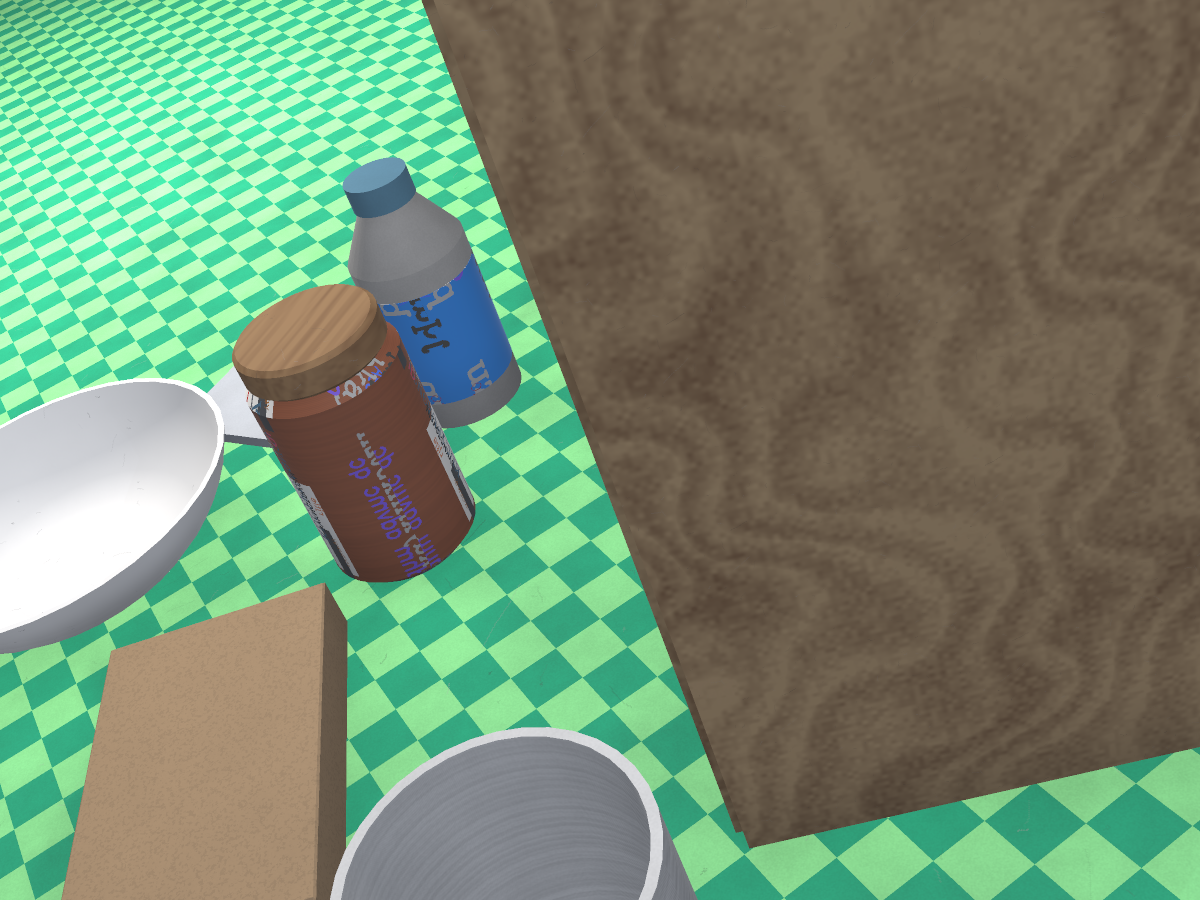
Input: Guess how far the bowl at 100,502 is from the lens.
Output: Roughly 71.0 cm
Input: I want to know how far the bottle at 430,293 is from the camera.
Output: Roughly 63.4 cm
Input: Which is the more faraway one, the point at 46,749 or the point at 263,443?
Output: The point at 263,443
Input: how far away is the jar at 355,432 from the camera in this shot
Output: Roughly 54.8 cm
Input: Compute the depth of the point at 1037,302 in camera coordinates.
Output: Roughly 32.9 cm
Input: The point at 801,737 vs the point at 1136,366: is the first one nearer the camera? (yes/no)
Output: No
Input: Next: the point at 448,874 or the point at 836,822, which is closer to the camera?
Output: The point at 448,874
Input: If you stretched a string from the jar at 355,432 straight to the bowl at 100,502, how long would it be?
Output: Roughly 22.8 cm
